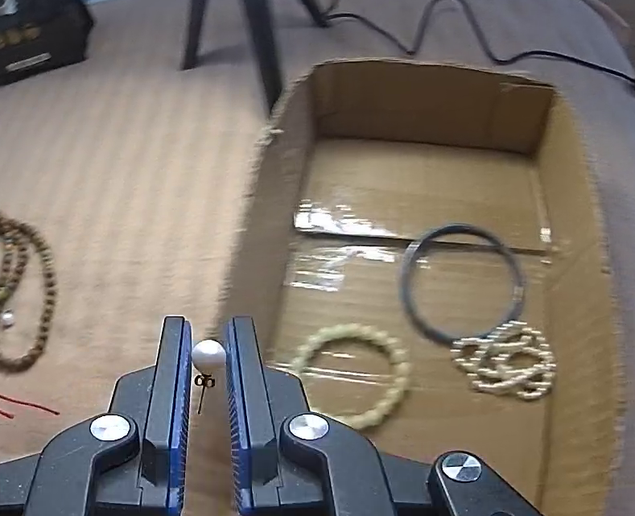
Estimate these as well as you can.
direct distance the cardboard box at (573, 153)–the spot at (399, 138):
11.9 cm
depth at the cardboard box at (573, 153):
25.0 cm
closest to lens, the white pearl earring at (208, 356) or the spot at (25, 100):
the white pearl earring at (208, 356)
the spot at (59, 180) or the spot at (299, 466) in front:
the spot at (299, 466)
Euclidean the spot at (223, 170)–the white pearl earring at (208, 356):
23.7 cm
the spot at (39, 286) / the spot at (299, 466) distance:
28.1 cm
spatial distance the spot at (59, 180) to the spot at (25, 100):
13.2 cm
